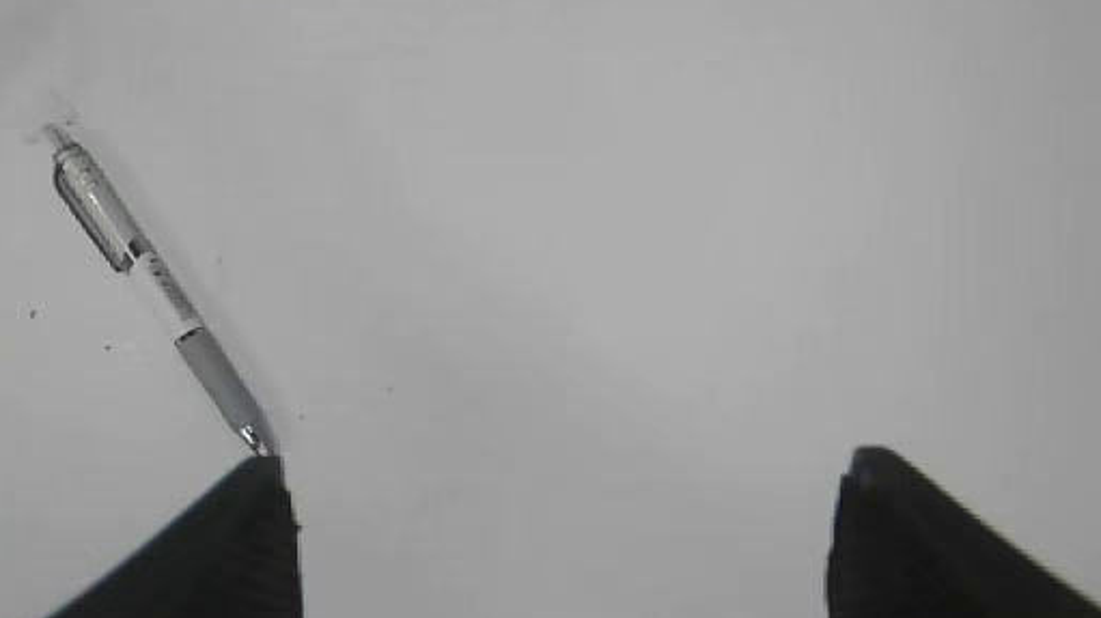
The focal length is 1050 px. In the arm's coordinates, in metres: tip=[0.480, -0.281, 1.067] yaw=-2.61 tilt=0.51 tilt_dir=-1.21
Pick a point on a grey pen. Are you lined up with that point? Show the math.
Grey pen: pixel (80, 181)
Where the gripper would land: (475, 382)
Gap right in the picture ~ -0.145 m
Gap up in the picture ~ 0.076 m
Picture right, in the arm's axes = (cos(yaw), sin(yaw)) = (cos(-2.61), sin(-2.61)) = (-0.862, -0.507)
Picture up, in the arm's axes = (-sin(yaw), cos(yaw)) = (0.507, -0.862)
Move = gap right * picture right + gap up * picture up = -0.145 * (-0.862, -0.507) + 0.076 * (0.507, -0.862) = (0.164, 0.008) m
New position = tip + move = (0.480, -0.281) + (0.164, 0.008) = (0.644, -0.273) m
Distance to move = sqrt(0.164**2 + 0.008**2) = 0.164 m
Lined up (within 0.02 m)? 0.164 >= 0.02, so no
